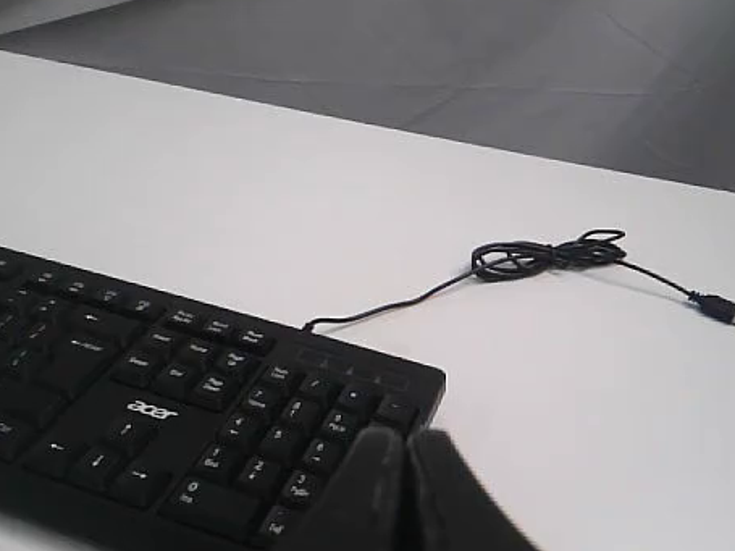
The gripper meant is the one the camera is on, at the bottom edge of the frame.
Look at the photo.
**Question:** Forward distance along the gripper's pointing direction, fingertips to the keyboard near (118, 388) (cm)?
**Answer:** around 21.7 centimeters

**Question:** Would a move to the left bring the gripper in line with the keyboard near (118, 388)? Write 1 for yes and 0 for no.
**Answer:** 1

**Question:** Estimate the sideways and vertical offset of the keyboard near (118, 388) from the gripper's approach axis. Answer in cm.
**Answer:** left 12.0 centimeters and down 8.4 centimeters

